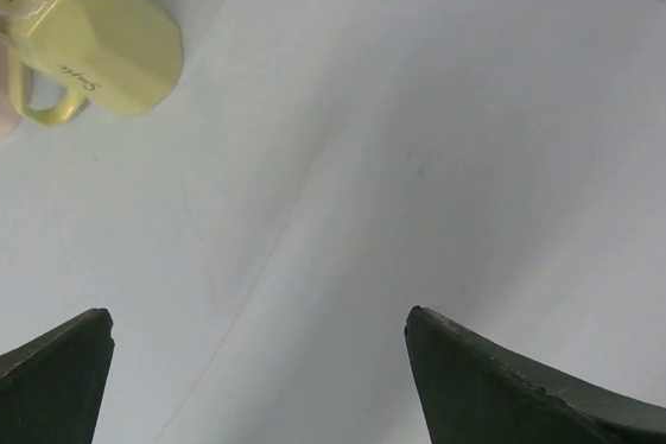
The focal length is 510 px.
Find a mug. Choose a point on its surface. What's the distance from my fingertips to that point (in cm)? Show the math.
Where the fingertips would meet: pixel (258, 317), depth ~ 14.9 cm
Mug: pixel (94, 36), depth ~ 28.6 cm
Ahead = object depth - fingertip depth = 28.6 - 14.9 = 13.7 cm
Right of the fingertips ~ -9.3 cm
Down from the fingertips ~ -14.2 cm
Distance = sqrt(ahead**2 + right**2 + down**2) = sqrt(13.7**2 + (-9.3)**2 + (-14.2)**2) = 21.8 cm
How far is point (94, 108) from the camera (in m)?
0.38
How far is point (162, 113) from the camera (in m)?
0.36
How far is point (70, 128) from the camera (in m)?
0.39
